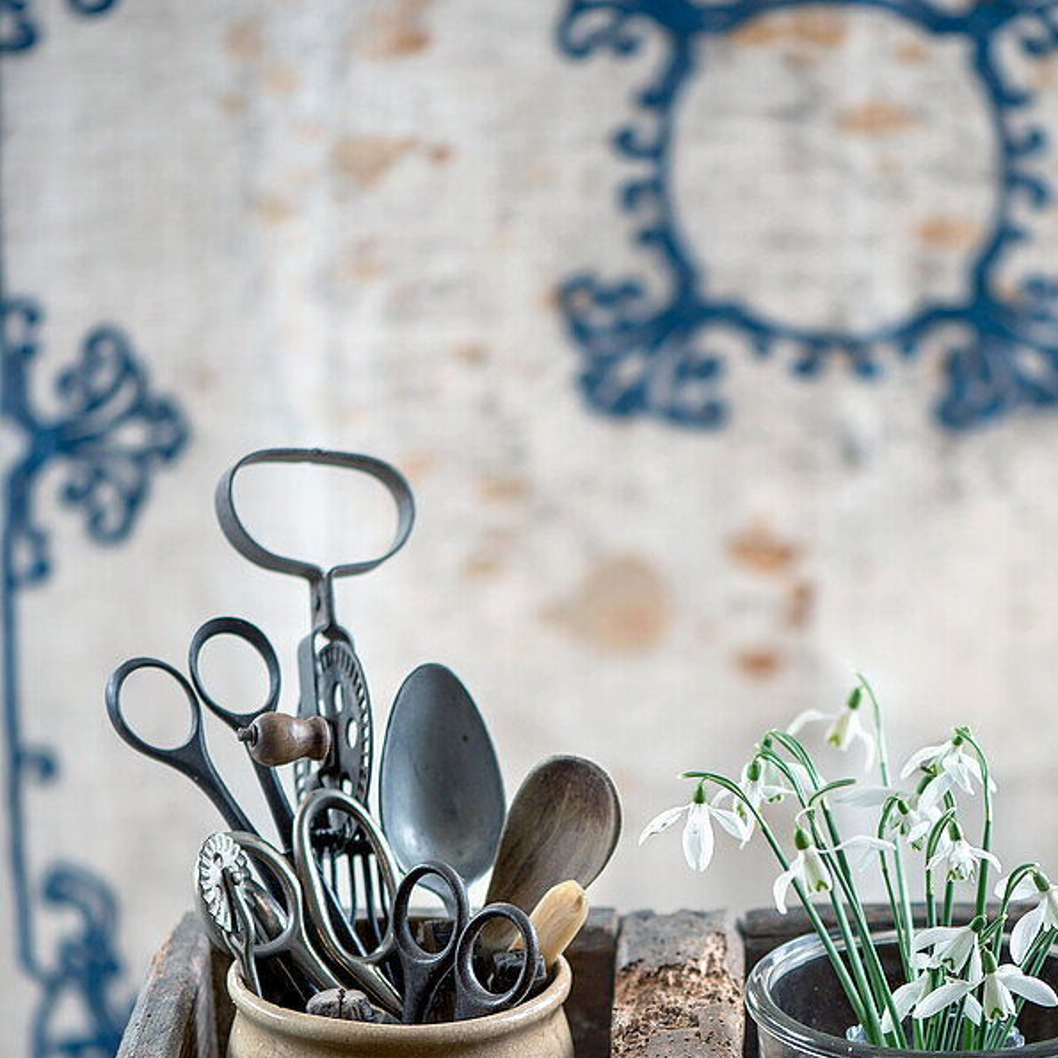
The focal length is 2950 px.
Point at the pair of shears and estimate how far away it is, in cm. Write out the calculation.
Location: (196, 705)
Edges: (153, 655), (283, 849)
Size in the image = √((283 − 153)² + (849 − 655)²) = 234 px
Actual size ≈ 7.5 cm
Depth = focal length × actual size ÷ size in the image = 2950 × 7.5 ÷ 234 = 94.6 cm
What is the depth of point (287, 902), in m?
0.93
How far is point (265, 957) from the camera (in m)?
0.94
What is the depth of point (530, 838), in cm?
100.7
